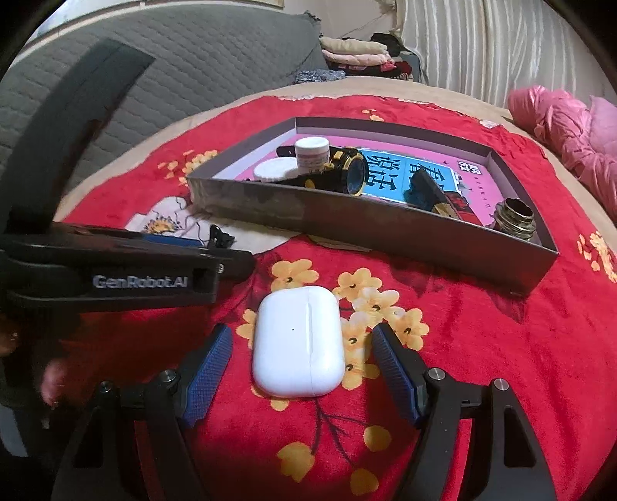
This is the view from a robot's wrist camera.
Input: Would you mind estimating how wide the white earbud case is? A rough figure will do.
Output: 4 cm.
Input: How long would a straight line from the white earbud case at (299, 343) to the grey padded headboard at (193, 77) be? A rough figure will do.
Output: 96 cm.
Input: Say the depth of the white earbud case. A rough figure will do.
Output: 10 cm.
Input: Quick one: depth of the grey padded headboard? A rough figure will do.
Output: 60 cm.
